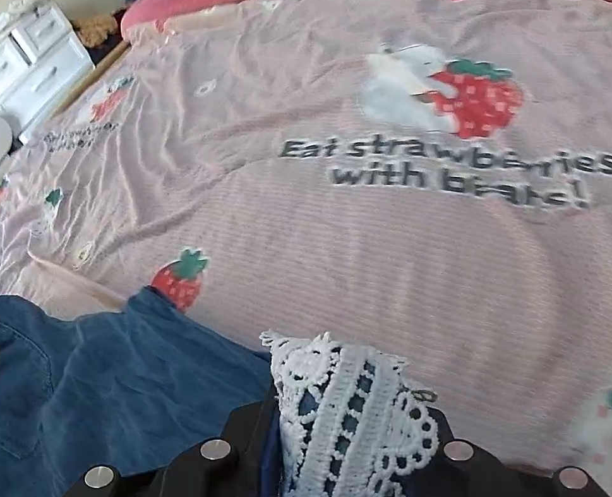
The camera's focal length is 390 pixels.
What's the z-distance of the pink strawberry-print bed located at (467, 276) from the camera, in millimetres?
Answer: 197 millimetres, roughly.
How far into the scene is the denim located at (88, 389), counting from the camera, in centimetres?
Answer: Somewhere near 22.1 centimetres.
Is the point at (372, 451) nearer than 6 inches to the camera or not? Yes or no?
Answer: yes
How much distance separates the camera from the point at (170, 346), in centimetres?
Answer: Looks like 22.4 centimetres.
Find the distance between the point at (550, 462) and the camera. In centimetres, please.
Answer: I'd estimate 12.3 centimetres.
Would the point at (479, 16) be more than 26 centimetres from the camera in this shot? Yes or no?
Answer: yes
